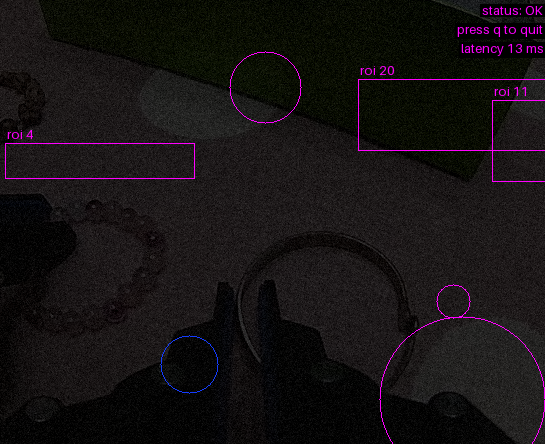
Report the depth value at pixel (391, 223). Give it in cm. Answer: 15.4 centimeters
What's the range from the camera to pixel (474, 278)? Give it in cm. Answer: 14.1 centimeters
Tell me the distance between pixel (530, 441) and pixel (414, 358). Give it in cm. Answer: 5.7 centimeters
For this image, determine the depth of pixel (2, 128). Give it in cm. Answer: 16.7 centimeters
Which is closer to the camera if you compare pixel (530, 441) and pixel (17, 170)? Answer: pixel (530, 441)
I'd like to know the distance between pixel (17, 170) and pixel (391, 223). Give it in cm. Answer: 16.8 centimeters
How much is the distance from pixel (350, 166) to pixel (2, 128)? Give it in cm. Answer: 17.1 centimeters
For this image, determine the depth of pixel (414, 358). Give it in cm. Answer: 12.4 centimeters
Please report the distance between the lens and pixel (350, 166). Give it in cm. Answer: 17.0 centimeters
